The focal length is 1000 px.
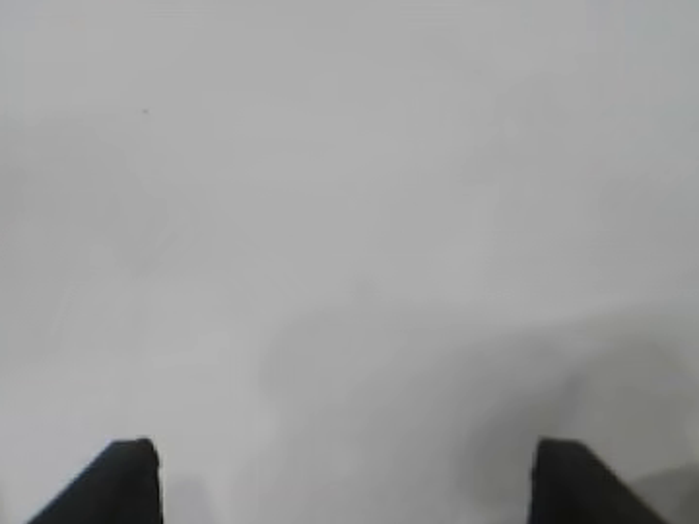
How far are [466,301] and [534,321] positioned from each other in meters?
0.024

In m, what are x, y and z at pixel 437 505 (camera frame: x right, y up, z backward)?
(0.025, -0.070, -0.288)

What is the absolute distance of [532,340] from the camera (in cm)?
32.3

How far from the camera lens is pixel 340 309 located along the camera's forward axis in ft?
1.018

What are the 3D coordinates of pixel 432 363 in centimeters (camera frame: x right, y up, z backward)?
(2.5, -3.2, -30.9)

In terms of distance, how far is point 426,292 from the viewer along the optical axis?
321 millimetres

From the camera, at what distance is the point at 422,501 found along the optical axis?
288 millimetres

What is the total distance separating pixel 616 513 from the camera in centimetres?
10.1

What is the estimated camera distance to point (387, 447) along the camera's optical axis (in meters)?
0.292

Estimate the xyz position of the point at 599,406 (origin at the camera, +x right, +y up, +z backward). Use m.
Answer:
(0.079, -0.046, -0.319)

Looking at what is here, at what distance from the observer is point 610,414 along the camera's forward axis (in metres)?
0.319

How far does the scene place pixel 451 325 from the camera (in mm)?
317

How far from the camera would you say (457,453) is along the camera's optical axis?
29.7cm

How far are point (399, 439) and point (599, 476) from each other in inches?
7.48
